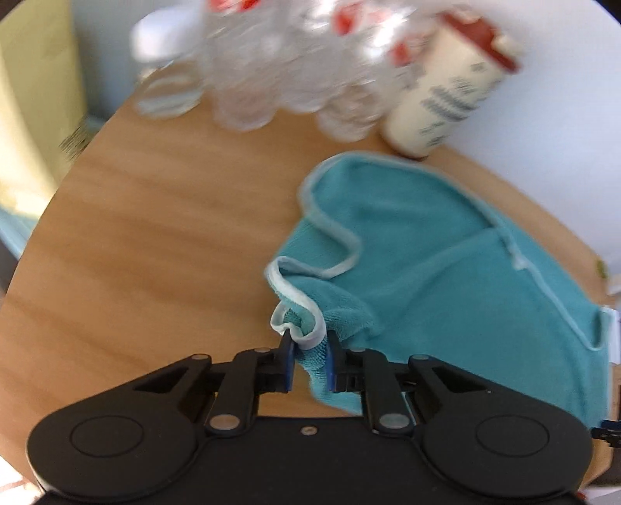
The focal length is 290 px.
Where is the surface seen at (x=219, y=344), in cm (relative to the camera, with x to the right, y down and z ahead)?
(-6.2, 5.2, 18.4)

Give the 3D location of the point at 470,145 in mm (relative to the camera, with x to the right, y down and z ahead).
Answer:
(227, -173, 347)

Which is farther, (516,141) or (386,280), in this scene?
(516,141)

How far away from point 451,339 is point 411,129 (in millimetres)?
212

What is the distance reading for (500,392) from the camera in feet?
0.207

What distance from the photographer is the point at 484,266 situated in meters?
0.274

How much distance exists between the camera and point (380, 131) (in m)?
0.315

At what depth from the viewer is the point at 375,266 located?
0.777 ft

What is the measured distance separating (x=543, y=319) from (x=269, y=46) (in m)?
0.430

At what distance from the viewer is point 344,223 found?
0.797 ft

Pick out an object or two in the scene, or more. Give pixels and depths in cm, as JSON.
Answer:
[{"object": "towel", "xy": [446, 280], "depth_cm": 25.2}, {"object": "desk", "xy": [155, 233], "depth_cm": 19.9}]

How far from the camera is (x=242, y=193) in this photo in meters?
0.234

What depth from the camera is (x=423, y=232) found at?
267mm

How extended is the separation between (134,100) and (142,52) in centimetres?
8.7

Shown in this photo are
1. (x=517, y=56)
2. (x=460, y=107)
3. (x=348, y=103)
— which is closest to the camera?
(x=517, y=56)

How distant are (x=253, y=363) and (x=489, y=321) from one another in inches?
9.92

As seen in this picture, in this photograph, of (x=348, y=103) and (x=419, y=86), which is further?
(x=348, y=103)

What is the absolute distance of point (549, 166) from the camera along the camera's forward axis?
322 millimetres
